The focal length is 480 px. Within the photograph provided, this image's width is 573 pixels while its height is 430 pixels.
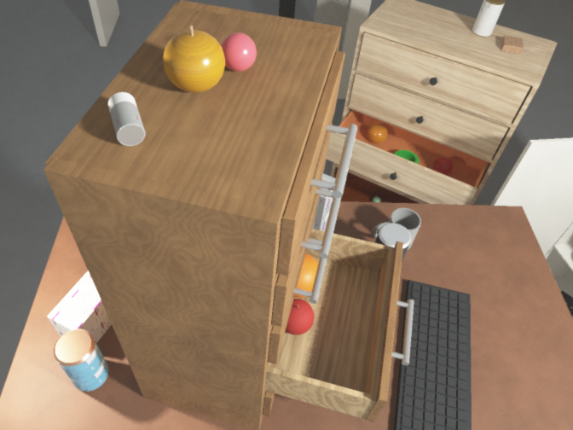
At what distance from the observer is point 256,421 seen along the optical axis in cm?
79.8

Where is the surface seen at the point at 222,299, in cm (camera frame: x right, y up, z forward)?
(-7.0, -9.0, 51.7)

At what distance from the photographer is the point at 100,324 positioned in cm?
90.5

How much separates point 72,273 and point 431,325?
29.69 inches

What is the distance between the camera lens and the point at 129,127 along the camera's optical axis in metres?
0.431

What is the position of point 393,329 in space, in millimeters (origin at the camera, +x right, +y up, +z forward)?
(161, -174, 741)

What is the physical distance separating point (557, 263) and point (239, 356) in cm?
184.3

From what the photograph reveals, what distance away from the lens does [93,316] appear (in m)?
0.871

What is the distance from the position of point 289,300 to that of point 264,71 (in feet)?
0.952

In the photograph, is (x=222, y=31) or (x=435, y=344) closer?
(x=222, y=31)

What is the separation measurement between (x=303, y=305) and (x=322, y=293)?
88mm

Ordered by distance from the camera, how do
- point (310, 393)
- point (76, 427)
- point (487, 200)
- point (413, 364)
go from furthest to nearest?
point (487, 200)
point (413, 364)
point (76, 427)
point (310, 393)

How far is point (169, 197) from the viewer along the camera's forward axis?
0.410 metres

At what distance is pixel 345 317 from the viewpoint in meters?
0.850

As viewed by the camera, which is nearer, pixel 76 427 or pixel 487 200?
pixel 76 427

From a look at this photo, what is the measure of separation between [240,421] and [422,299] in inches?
17.69

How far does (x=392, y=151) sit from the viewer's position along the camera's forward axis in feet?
6.804

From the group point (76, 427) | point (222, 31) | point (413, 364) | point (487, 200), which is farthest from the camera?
point (487, 200)

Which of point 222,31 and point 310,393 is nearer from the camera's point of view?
point 222,31

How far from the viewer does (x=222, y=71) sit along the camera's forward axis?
0.490m

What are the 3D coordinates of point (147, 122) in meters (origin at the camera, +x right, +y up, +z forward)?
(-0.138, 0.092, 0.471)

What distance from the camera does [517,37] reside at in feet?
5.565

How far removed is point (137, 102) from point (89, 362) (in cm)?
50.1
